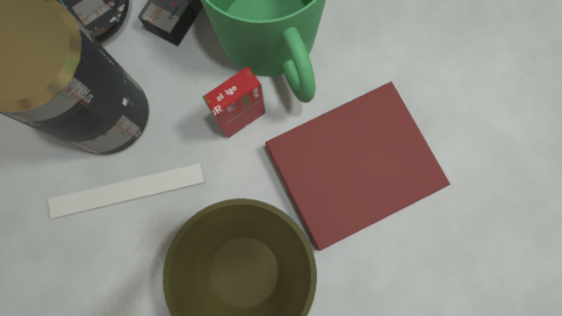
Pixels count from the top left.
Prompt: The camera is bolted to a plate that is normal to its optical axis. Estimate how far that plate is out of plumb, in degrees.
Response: 79 deg

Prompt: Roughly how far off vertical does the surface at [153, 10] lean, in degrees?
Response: 90 deg

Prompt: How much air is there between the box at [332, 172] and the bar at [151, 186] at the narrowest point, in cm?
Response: 5 cm

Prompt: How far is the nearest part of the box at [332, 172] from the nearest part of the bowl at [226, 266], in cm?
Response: 1 cm

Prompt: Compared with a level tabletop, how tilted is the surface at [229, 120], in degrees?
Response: 90 deg

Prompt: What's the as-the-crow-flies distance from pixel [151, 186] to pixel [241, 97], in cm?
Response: 10 cm

